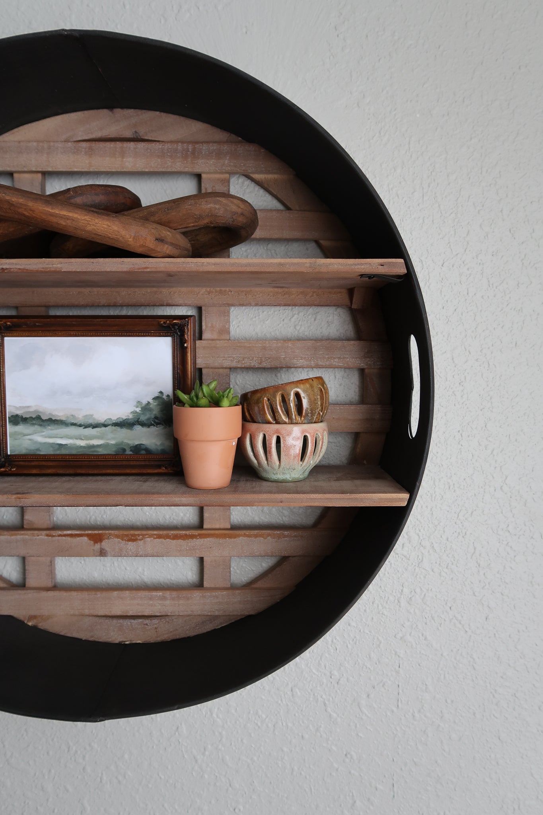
What's the distance from my viewpoint to the brown glazed bowl at (287, 402)? (Unit: cm)
Answer: 65.1 cm
How far from the camera would you say the handle cutout in metal rim at (414, 386) is? (Unit: cm)
Answer: 78.0 cm
How long is the brown glazed bowl at (287, 402) from one end to the other? (Unit: cm)
Answer: 8.8 cm
